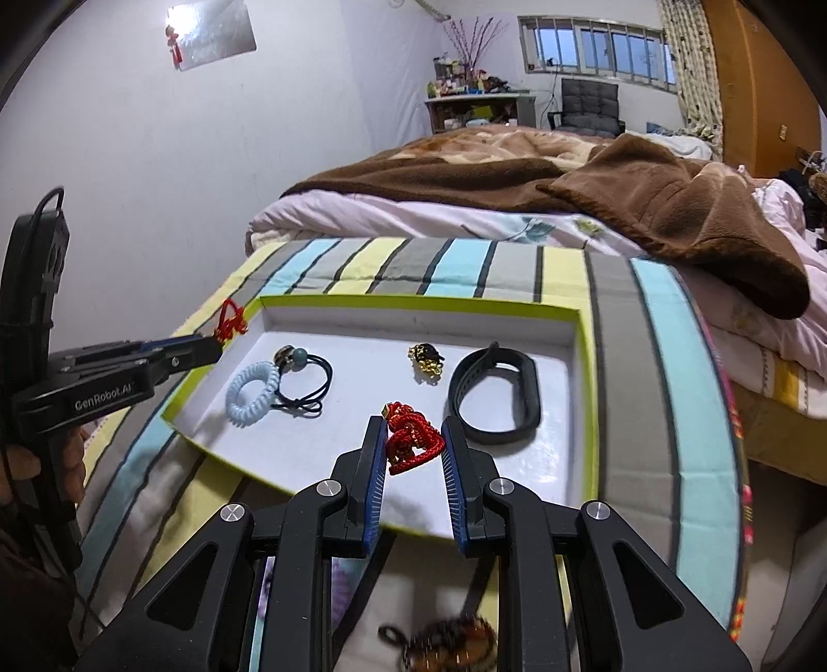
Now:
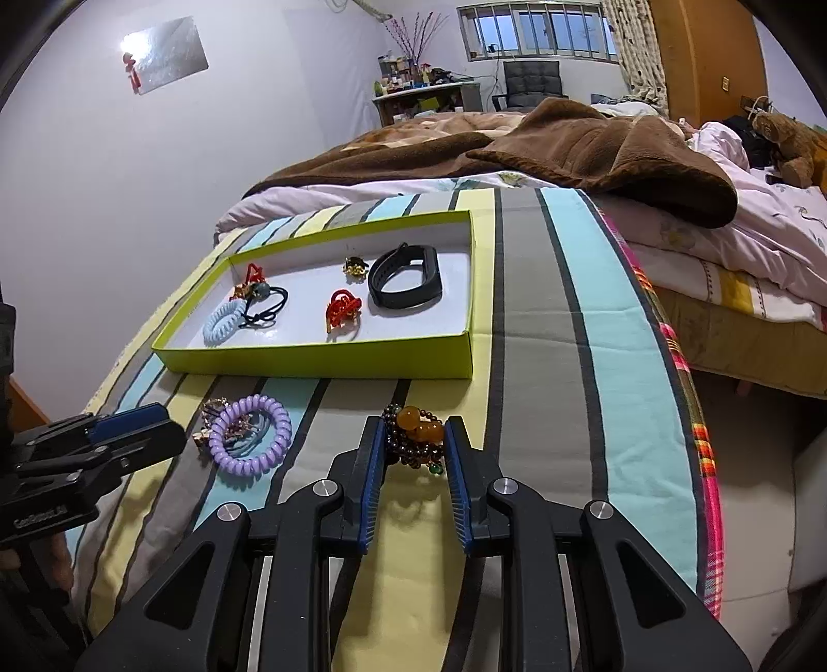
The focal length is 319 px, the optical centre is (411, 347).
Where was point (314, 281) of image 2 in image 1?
[369, 360]
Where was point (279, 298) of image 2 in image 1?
[322, 376]
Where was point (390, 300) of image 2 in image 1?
[478, 435]
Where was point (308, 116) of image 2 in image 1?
[358, 111]
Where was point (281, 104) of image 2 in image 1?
[330, 96]
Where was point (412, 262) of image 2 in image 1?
[499, 366]
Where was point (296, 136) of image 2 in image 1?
[343, 130]
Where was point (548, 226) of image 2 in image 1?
[648, 327]
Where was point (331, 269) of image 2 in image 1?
[391, 346]
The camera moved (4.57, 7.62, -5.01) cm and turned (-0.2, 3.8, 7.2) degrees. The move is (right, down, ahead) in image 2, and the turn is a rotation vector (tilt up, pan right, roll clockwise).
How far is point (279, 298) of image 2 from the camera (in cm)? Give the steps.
Same point in image 1: (322, 376)
Lens distortion: too large to triangulate
Depth by eye ≈ 27.8 cm
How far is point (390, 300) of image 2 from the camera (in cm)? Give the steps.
Same point in image 1: (478, 435)
Lens distortion: small
With the camera's turn undone = (478, 435) rotated by (0.2, -3.8, -7.2) degrees = (466, 425)
Disparity in y = 425 − 300 = 125 px
Pixels from centre = 425 − 347 = 78 px
Depth = (focal length × move down − pixels from centre × move ahead) / disparity = (319 × 7.62 − 78 × (-5.01)) / 125 = (2430.78 − (-390.78)) / 125 = 2821.56 / 125 = 22.6 cm
